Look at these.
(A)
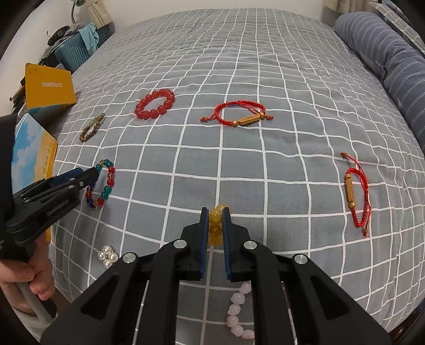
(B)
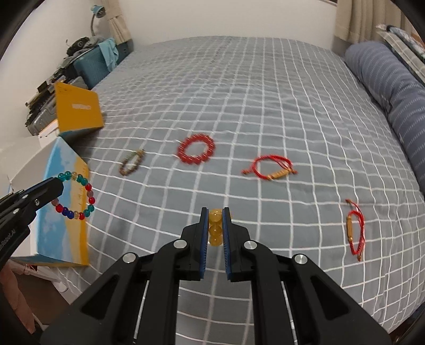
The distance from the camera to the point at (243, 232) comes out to 0.09 m.
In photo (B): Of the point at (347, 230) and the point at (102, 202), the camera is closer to the point at (347, 230).
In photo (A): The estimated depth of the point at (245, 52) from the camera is 0.34 m.
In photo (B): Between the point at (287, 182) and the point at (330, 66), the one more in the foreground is the point at (287, 182).
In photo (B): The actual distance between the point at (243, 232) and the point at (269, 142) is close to 0.25 m.
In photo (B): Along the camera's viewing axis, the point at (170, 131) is 0.35 m out.
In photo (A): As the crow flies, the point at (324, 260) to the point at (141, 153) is 0.25 m.
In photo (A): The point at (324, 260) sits 0.12 m from the camera.
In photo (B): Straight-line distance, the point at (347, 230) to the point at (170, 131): 0.40 m.
